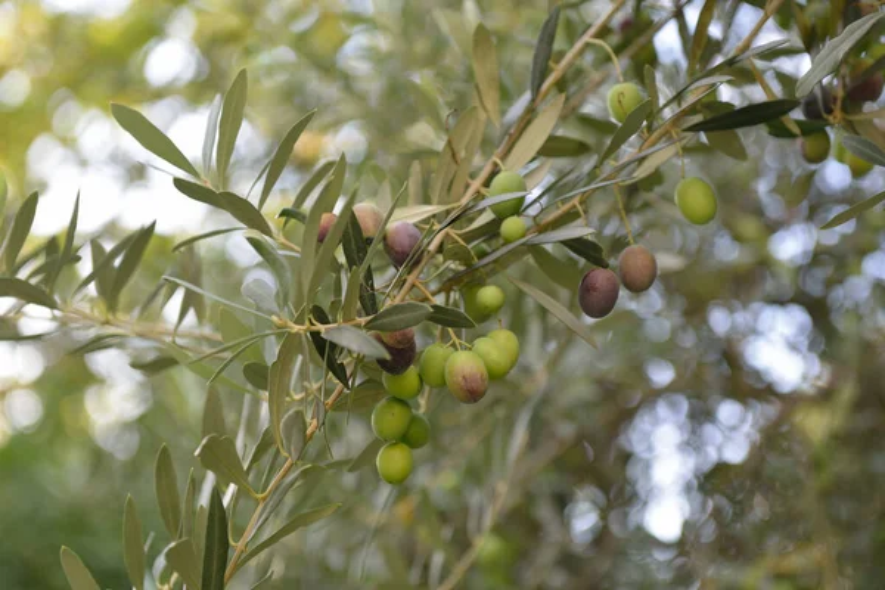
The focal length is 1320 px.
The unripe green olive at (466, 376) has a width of sixteen millimetres.
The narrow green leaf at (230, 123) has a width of eight millimetres.
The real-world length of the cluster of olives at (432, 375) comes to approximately seventy millimetres.
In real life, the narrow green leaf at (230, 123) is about forty-five millimetres long.
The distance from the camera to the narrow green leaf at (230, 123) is five hundred seven millimetres.
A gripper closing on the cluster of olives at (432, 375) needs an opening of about forty-three millimetres.
